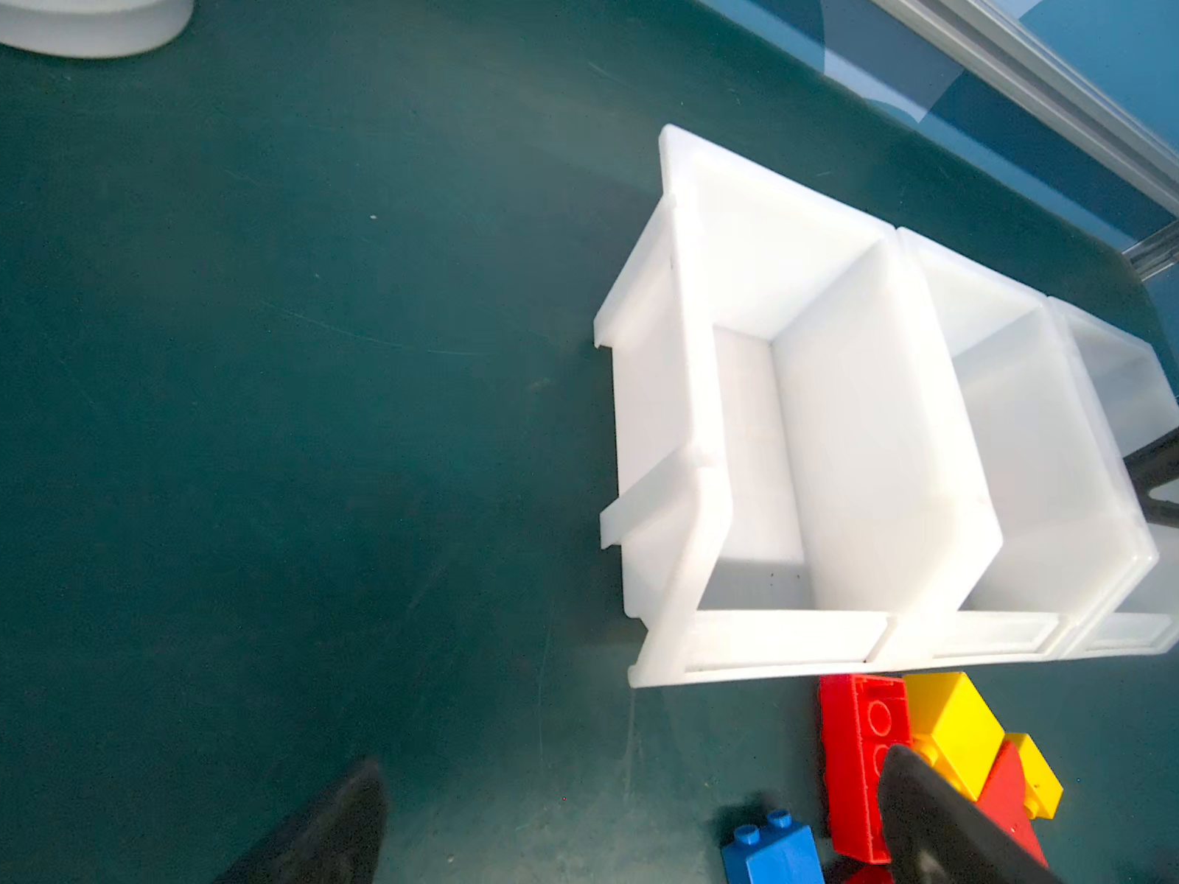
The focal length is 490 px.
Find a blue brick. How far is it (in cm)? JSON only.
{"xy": [772, 854], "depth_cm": 17.6}
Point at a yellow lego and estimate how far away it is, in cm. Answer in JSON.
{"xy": [1043, 787], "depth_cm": 23.0}
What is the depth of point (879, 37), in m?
0.408
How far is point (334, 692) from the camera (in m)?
0.149
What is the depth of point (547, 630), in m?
0.180
